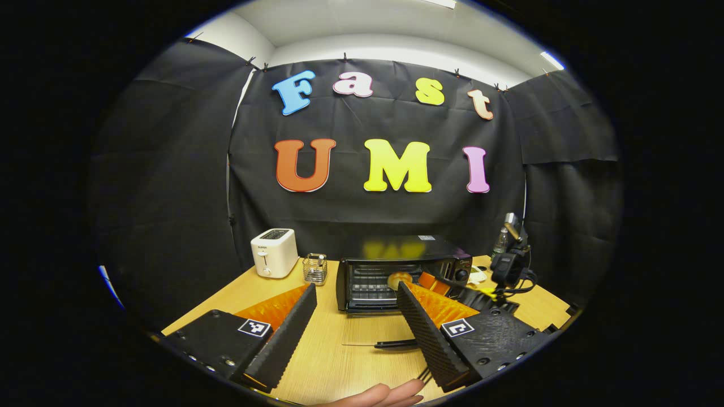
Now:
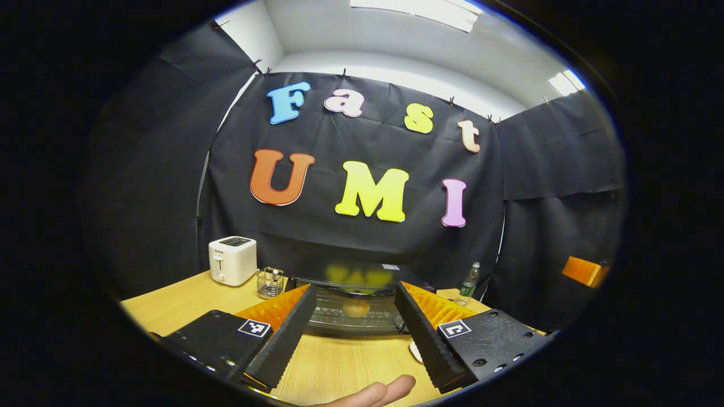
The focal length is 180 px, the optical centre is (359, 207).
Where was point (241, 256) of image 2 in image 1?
[283, 247]
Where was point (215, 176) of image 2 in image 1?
[239, 174]
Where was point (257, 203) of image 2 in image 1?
[286, 193]
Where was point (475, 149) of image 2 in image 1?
[488, 116]
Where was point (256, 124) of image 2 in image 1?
[269, 118]
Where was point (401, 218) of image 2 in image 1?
[428, 188]
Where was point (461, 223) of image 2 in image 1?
[485, 188]
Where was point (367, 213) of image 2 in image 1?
[395, 187]
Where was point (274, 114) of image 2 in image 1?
[285, 105]
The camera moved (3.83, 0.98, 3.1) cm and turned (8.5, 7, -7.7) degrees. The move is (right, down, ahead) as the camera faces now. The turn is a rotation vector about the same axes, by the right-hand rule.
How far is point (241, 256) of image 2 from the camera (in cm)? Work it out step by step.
In image 1: (283, 247)
Lens distortion: too large to triangulate
Estimated depth ≈ 47.6 cm
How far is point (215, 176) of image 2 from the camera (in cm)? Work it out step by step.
In image 1: (239, 174)
Lens distortion: too large to triangulate
Estimated depth ≈ 67.9 cm
